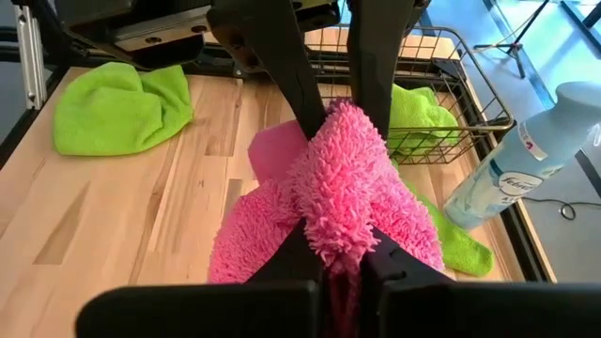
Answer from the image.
Tell me which of point (x=500, y=19) and the spray bottle at (x=518, y=154) is more distant from the lens. Tell me briefly.
Answer: Point (x=500, y=19) is further away.
Next, the distance between point (x=134, y=162) and point (x=34, y=84). Report lengths in centimetres. Tell me briefly.
Answer: approx 22.3 cm
Camera distance of point (x=286, y=61) in centimetres? Tell me briefly.
Answer: The camera is 11.1 cm from point (x=286, y=61).
